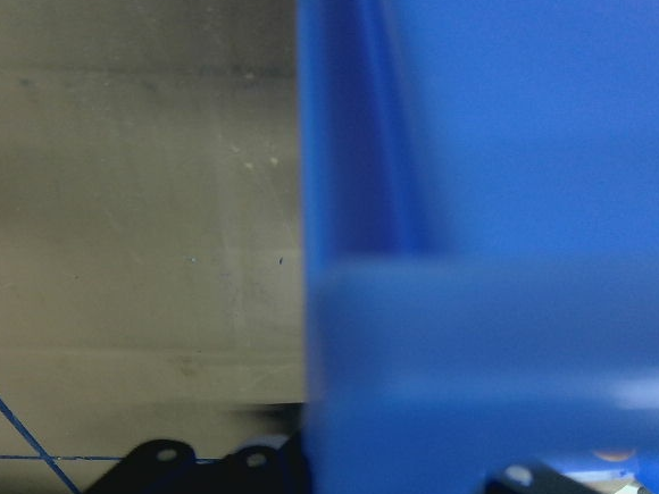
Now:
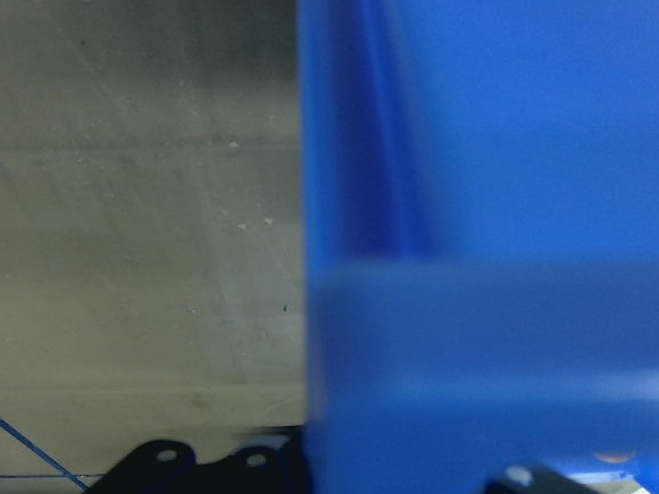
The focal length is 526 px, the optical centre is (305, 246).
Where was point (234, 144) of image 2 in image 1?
[251, 76]
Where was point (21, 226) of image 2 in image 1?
[40, 153]
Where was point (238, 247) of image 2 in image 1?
[243, 188]
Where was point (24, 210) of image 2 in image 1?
[46, 135]
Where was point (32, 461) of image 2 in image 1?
[10, 438]
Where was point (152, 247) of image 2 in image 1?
[163, 183]
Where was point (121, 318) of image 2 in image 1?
[122, 264]
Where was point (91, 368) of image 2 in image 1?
[86, 323]
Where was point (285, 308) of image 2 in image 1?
[281, 260]
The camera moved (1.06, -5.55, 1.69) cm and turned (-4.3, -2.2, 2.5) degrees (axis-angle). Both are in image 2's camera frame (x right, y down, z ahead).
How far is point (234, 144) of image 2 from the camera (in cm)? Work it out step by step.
Same point in image 1: (251, 76)
Lens distortion: small
With the camera's turn undone = (251, 76) rotated by (4.3, 2.2, -2.5) degrees = (262, 34)
Disparity in y = 34 − 144 = -110 px
Pixels from centre = 34 − 246 = -212 px
Depth = (focal length × move down − pixels from centre × move ahead) ÷ disparity = (526 × (-5.55) − (-212) × 1.69) ÷ (-110) = (-2919.3 − (-358.28)) ÷ (-110) = -2561.02 ÷ (-110) = 23.3 cm
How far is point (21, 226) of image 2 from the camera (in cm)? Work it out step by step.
Same point in image 1: (40, 153)
Lens distortion: small
With the camera's turn undone = (40, 153) rotated by (4.3, 2.2, -2.5) degrees = (56, 125)
Disparity in y = 125 − 226 = -101 px
Pixels from centre = 125 − 246 = -121 px
Depth = (focal length × move down − pixels from centre × move ahead) ÷ disparity = (526 × (-5.55) − (-121) × 1.69) ÷ (-101) = (-2919.3 − (-204.49)) ÷ (-101) = -2714.81 ÷ (-101) = 26.9 cm
